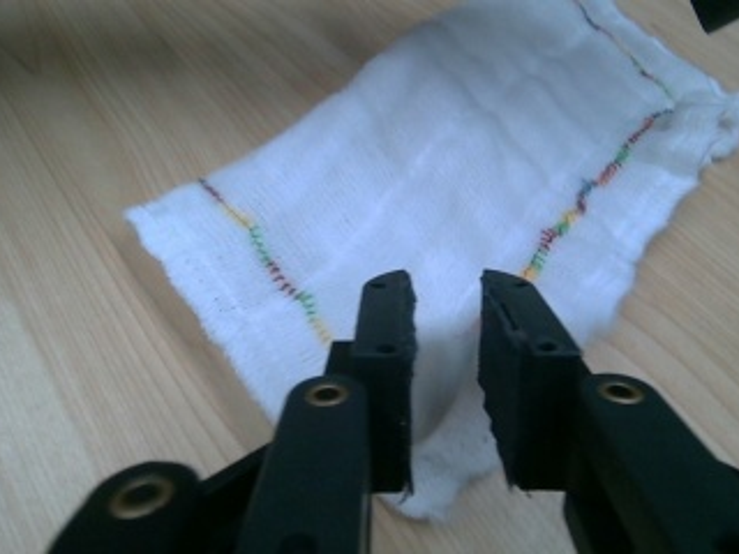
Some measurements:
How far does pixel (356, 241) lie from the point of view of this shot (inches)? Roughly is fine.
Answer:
7 in.
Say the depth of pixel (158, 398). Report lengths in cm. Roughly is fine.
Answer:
15 cm.
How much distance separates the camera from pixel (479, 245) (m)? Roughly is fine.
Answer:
0.17 m.
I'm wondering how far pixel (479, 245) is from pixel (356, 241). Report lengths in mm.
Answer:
43 mm.
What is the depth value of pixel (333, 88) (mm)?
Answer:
221 mm.
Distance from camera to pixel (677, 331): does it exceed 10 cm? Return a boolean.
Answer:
True
